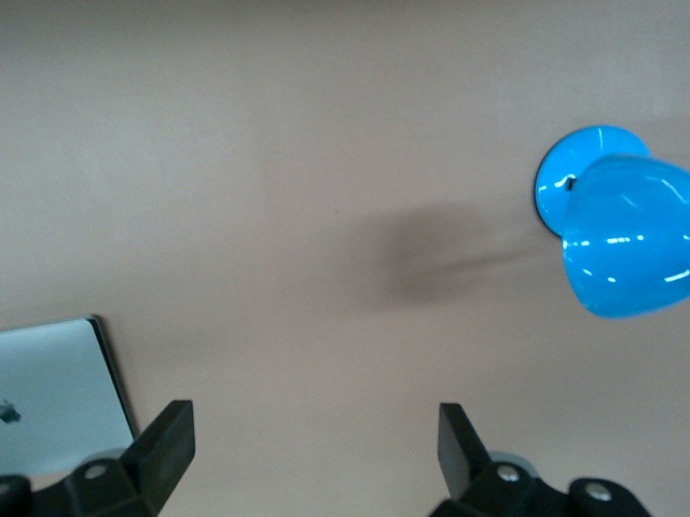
how far apart pixel 242,189 and pixel 93,425
(Unit: mm) Roughly is fine. -> 384 millimeters
what depth is pixel 93,425 at
(Unit: mm) Roughly is fine. -> 562 millimeters
Quick one: depth of pixel 53,346 in mm? Roughly is fine. -> 538 millimeters
